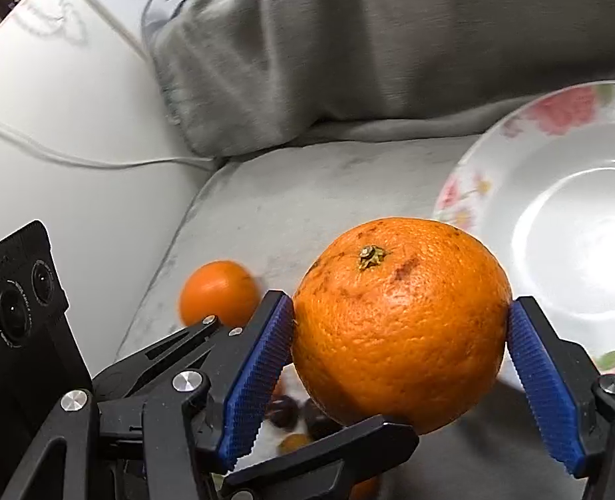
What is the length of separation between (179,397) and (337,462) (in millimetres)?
45

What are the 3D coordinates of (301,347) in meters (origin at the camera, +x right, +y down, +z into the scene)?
(-0.002, 0.029, 0.121)

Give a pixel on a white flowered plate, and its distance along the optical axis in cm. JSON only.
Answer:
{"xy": [606, 230], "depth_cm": 16.8}

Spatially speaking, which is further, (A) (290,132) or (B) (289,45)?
(A) (290,132)

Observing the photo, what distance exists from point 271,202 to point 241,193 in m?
0.07

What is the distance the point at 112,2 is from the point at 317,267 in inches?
20.77

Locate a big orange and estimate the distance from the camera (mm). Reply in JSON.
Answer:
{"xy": [400, 329], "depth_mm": 101}

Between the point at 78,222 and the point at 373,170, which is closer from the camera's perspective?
the point at 373,170

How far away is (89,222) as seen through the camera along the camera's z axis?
49.0 centimetres

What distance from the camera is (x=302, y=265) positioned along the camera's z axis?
0.33 meters

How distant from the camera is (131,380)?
0.549 ft

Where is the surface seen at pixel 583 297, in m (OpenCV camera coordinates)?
(0.129, 0.027, 0.163)

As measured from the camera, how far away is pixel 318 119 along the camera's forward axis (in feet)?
1.31

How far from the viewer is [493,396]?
17.7 cm

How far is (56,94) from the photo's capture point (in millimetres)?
432

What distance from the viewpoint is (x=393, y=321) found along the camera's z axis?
0.335ft

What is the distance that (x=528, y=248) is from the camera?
198mm

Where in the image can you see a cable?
(82, 162)

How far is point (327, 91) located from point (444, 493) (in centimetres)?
31.7
